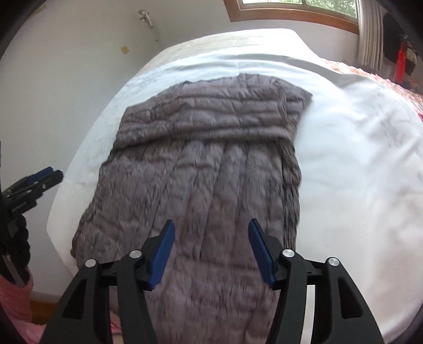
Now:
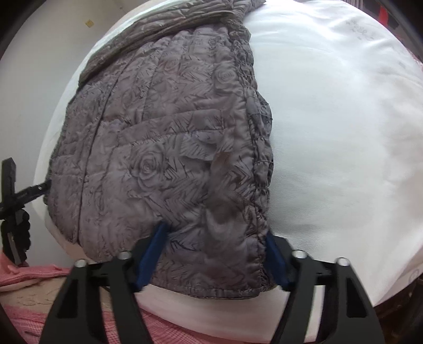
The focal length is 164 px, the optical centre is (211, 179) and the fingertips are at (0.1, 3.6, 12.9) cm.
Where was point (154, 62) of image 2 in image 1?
[209, 191]
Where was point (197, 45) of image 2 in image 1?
[254, 190]
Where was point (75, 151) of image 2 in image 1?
[119, 242]
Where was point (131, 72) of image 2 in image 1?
[184, 190]
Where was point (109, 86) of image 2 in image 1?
[156, 189]
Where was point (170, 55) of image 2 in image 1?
[227, 193]
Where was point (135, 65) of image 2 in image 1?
[187, 181]
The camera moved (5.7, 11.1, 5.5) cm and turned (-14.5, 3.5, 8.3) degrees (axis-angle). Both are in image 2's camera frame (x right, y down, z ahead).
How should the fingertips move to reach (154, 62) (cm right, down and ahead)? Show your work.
Match in image 1: (209, 191)
Lens distortion: too large to triangulate
Depth ≈ 16.6 cm
Right of the camera ≈ -7.5 cm
Down from the camera ≈ -15.5 cm
From the fingertips = (right, down, depth) - fingertips = (-7.5, -15.5, 16.6) - (0.1, 3.6, 12.9) = (-7.6, -19.1, 3.7) cm
Between the fingers? no
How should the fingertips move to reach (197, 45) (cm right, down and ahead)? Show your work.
Match in image 1: (254, 190)
Lens distortion: too large to triangulate
Depth ≈ 15.2 cm
Right of the camera ≈ -1.7 cm
Down from the camera ≈ -16.7 cm
From the fingertips = (right, down, depth) - fingertips = (-1.7, -16.7, 15.2) - (0.1, 3.6, 12.9) = (-1.8, -20.3, 2.3) cm
Between the fingers? no
